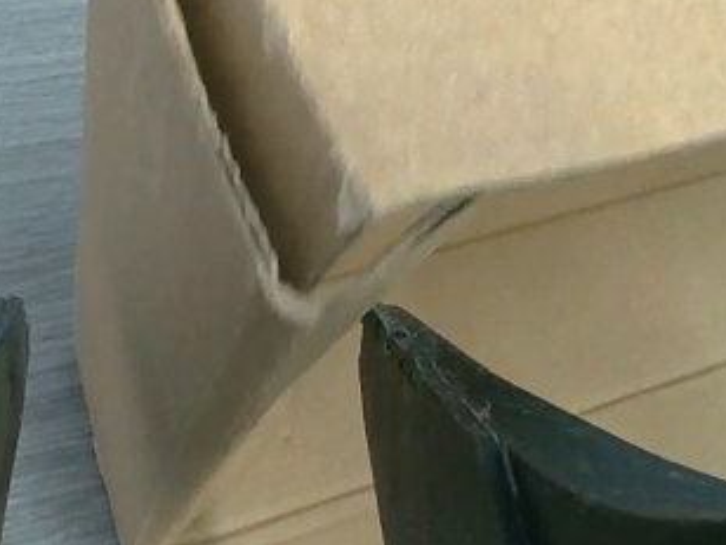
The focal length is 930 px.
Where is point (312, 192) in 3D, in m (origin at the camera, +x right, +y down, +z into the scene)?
(-0.005, -0.008, 0.092)

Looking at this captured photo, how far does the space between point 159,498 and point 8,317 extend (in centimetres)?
5.7

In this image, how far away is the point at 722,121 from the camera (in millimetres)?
102

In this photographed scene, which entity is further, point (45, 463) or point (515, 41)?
point (45, 463)

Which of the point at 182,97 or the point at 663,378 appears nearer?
the point at 182,97

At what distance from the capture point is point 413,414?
0.12 meters

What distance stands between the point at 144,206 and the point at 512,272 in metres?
0.18

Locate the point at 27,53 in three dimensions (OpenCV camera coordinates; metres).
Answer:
(-0.104, -0.068, 0.273)

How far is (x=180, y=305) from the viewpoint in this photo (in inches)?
5.04

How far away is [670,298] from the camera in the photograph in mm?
316

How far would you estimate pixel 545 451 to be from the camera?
0.09m

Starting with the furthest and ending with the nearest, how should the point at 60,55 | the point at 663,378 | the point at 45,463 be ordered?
the point at 663,378 > the point at 60,55 > the point at 45,463

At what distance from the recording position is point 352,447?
0.26 meters

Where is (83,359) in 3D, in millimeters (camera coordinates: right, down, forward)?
(-69, 22, 222)

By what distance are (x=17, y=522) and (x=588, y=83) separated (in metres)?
0.18

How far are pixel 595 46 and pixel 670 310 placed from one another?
22.8 centimetres

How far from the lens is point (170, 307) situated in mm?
132

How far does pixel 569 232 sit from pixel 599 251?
1.2 centimetres

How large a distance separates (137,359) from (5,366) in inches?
1.34

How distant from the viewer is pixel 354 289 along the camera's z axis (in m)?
0.10

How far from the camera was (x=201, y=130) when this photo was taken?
0.338ft

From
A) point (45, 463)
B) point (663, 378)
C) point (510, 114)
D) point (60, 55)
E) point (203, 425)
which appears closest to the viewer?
point (510, 114)
